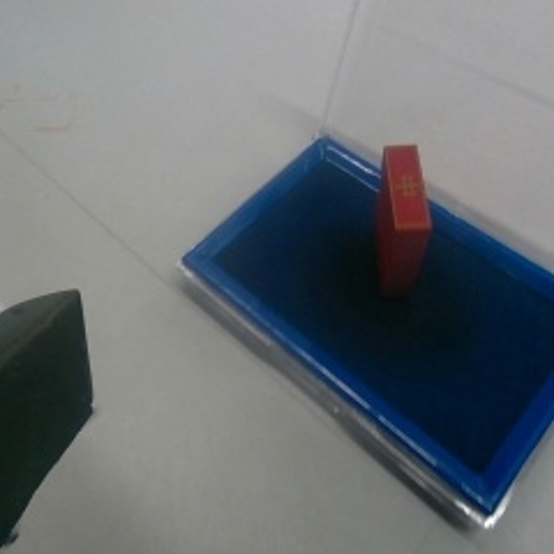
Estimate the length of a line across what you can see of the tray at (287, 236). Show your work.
True size ~ 13.2 cm
Edge pixels: (223, 225), (551, 422)
Size in pixels = sqrt((551 - 223)**2 + (422 - 225)**2) = 383 px
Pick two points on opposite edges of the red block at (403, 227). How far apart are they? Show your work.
True size ~ 4.9 cm
Edge pixels: (403, 146), (403, 294)
Size in pixels = 294 - 146 = 148 px
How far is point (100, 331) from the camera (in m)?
0.196
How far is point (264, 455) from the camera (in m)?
0.169
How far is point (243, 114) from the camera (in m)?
0.250
